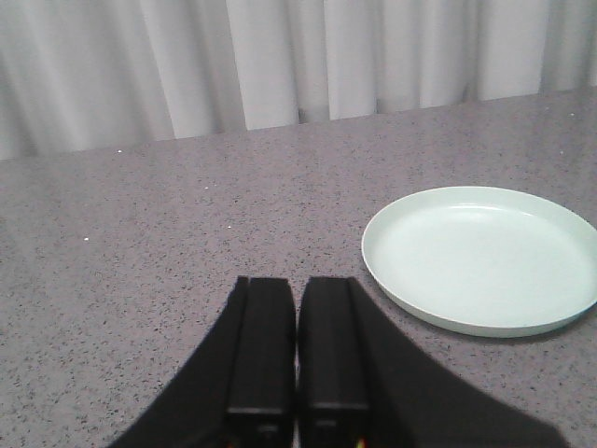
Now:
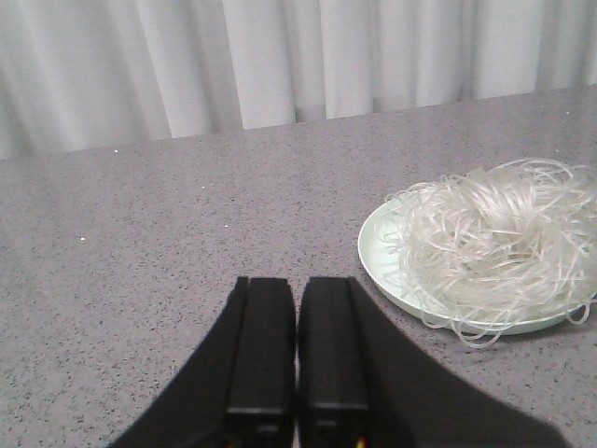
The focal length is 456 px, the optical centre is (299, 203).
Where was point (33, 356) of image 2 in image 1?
[36, 355]
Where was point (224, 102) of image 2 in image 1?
[227, 102]
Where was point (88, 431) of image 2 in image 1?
[91, 432]
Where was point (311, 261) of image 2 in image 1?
[314, 262]
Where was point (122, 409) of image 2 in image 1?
[126, 409]
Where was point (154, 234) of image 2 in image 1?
[157, 235]
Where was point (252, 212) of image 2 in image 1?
[255, 212]
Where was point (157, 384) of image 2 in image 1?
[160, 384]
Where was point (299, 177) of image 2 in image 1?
[303, 178]
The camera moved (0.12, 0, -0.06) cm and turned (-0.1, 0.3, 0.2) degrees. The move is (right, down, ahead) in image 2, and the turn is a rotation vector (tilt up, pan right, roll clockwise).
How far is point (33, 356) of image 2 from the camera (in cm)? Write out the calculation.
In image 1: (36, 355)
Lens distortion: small
Without the rotation = (36, 355) rotated by (0.1, -0.3, -0.2) degrees = (33, 355)
Parallax in y = 355 - 356 = -1 px, too small to triangulate
Estimated depth ≈ 35.2 cm
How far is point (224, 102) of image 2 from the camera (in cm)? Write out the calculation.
In image 1: (227, 102)
Lens distortion: small
Without the rotation = (227, 102) rotated by (0.1, -0.3, -0.2) degrees = (224, 101)
Parallax in y = 101 - 102 = -1 px, too small to triangulate
Estimated depth ≈ 73.5 cm
